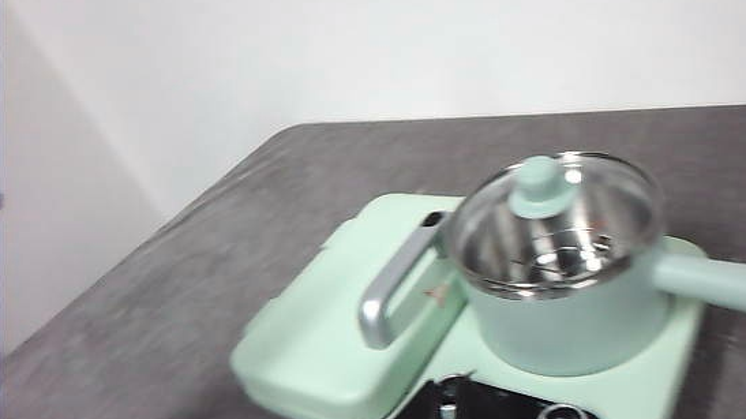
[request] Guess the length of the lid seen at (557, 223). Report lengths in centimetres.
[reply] 15.4cm.
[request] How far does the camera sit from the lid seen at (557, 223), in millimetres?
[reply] 430mm.
